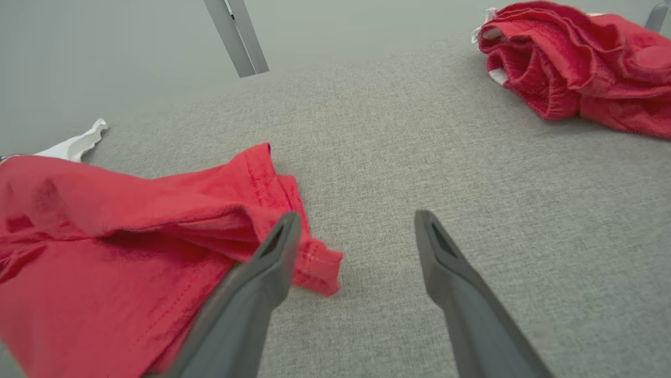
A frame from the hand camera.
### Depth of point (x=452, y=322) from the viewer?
Its depth is about 2.8 inches.

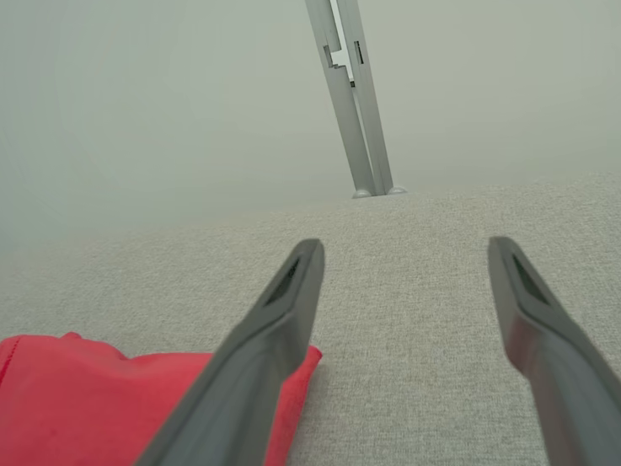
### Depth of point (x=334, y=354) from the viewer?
Its depth is about 10.5 inches.

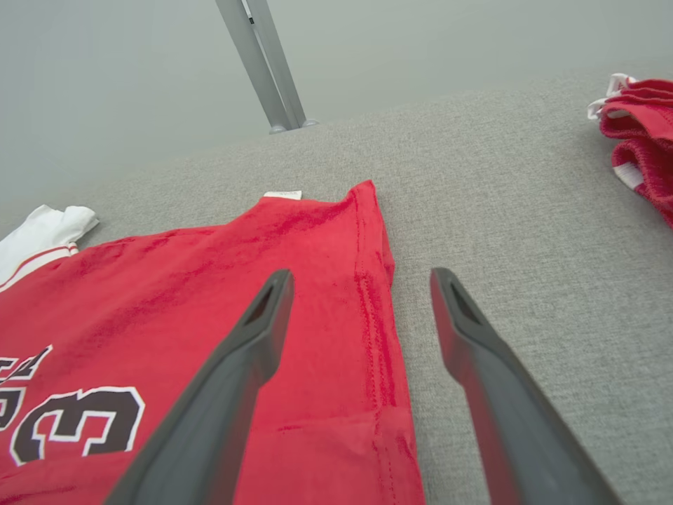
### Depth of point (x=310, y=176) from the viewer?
Its depth is about 11.6 inches.

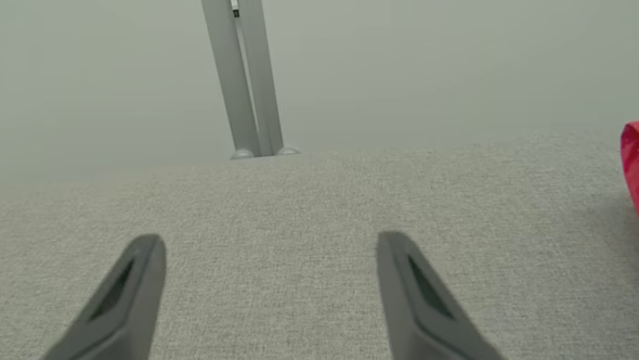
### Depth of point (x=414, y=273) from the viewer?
Its depth is about 3.8 inches.

